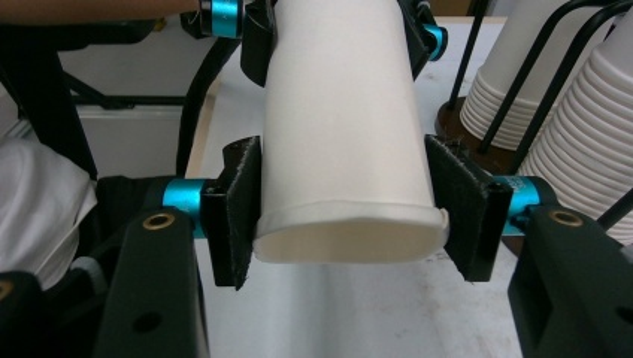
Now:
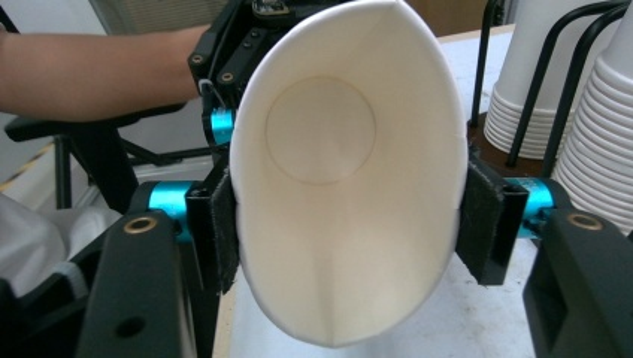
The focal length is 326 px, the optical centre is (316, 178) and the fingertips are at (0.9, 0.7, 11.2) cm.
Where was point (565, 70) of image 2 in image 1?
[559, 59]
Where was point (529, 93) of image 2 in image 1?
[514, 81]
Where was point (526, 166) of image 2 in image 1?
[497, 154]
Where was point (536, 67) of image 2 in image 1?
[527, 55]
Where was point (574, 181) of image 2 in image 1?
[544, 173]
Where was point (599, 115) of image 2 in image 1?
[584, 108]
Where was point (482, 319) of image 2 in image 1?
[439, 298]
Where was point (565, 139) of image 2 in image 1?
[542, 131]
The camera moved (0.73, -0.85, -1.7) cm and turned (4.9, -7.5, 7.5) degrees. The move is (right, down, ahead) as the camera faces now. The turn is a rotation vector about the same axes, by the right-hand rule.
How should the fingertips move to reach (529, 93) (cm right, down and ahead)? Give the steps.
Same point in image 1: (514, 81)
Lens distortion: small
With the camera's turn undone = (514, 81) rotated by (-4.9, 7.5, -7.5) degrees = (557, 74)
Parallax in x = 557 - 529 = 28 px
Pixels from centre = 557 - 316 = 241 px
Depth = (focal length * move right - pixels from centre * move ahead) / parallax = (326 * 0.73 - 241 * (-1.7)) / 28 = (237.98 - (-409.7)) / 28 = 647.68 / 28 = 23.1 cm
Right of the camera ≈ 15.3 cm
Down from the camera ≈ -6.1 cm
From the fingertips = (right, down, depth) - fingertips = (15.3, -6.1, 23.1) - (0.9, 0.7, 11.2) = (14.4, -6.8, 11.9) cm
Would closing now pinch that exact spot? no
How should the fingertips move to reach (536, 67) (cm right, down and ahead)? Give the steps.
Same point in image 1: (527, 55)
Lens distortion: small
With the camera's turn undone = (527, 55) rotated by (-4.9, 7.5, -7.5) degrees = (567, 45)
Parallax in x = 567 - 536 = 31 px
Pixels from centre = 567 - 316 = 251 px
Depth = (focal length * move right - pixels from centre * move ahead) / parallax = (326 * 0.73 - 251 * (-1.7)) / 31 = (237.98 - (-426.7)) / 31 = 664.68 / 31 = 21.4 cm
Right of the camera ≈ 14.6 cm
Down from the camera ≈ -7.4 cm
From the fingertips = (right, down, depth) - fingertips = (14.6, -7.4, 21.4) - (0.9, 0.7, 11.2) = (13.7, -8.1, 10.2) cm
Would closing now pinch that exact spot? no
